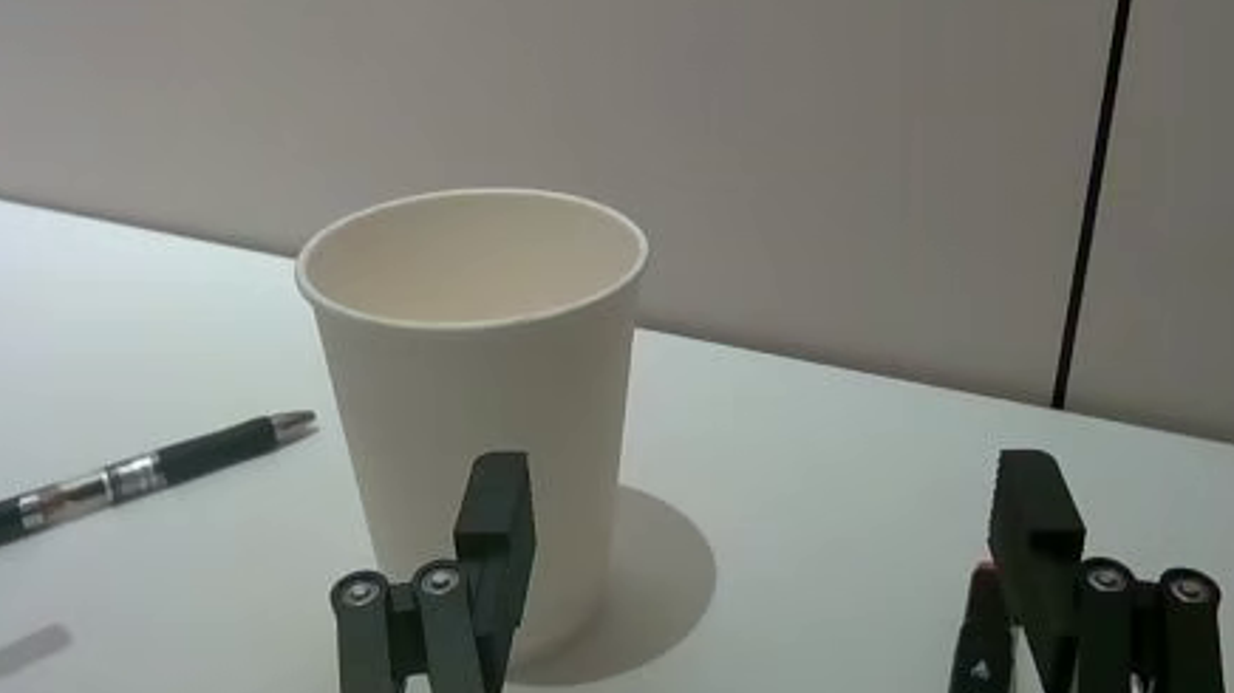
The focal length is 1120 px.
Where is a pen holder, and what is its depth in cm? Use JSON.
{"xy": [474, 397], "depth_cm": 25.8}
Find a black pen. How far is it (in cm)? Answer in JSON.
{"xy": [66, 502], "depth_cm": 35.8}
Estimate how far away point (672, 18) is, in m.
0.435
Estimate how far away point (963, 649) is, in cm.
29.9
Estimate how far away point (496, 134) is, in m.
0.486
